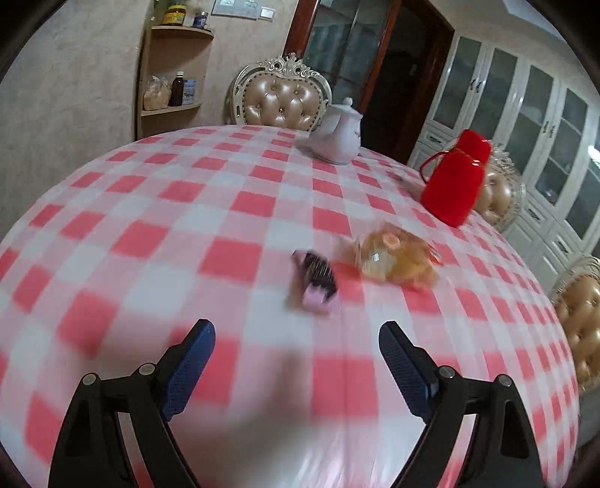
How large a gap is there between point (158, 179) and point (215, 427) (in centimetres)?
37.0

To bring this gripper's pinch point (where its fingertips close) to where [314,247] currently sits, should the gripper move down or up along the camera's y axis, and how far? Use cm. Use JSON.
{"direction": "up", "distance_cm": 4.9}

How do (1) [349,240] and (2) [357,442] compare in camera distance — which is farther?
(1) [349,240]

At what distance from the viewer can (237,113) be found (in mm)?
1019

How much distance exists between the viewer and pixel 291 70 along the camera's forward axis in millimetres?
980

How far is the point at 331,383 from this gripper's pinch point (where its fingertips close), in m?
0.078

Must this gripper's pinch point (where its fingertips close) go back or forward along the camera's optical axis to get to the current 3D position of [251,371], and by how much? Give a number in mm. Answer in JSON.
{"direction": "forward", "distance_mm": 27}

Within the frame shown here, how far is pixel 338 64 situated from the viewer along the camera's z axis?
1.285m

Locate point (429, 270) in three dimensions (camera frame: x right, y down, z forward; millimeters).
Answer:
(163, 14, 250)

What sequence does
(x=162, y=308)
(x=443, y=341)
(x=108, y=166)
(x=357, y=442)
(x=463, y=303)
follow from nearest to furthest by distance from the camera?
(x=357, y=442) → (x=162, y=308) → (x=443, y=341) → (x=463, y=303) → (x=108, y=166)

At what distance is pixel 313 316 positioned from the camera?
20.9 centimetres

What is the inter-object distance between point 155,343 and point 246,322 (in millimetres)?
80

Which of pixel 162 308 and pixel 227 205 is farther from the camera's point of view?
pixel 227 205

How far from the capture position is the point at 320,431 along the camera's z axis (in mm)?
132

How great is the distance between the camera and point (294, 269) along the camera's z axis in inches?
9.80

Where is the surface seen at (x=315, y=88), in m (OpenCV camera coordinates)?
(0.111, -0.963, 1.047)

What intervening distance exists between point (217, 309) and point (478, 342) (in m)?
0.323

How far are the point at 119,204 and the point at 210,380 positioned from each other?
283mm

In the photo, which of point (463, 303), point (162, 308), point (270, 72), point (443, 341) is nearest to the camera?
point (162, 308)

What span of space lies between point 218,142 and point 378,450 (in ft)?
2.115

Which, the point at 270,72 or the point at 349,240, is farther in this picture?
the point at 270,72

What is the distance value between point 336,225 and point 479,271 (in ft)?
1.068

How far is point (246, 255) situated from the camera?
0.247m

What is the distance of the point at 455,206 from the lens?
47.1cm

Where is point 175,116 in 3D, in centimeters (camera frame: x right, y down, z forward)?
(-57.8, -68.3, 84.2)

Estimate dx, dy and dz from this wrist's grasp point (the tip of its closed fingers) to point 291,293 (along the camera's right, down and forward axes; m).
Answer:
(-0.004, -0.002, 0.094)

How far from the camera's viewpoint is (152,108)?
0.651 meters
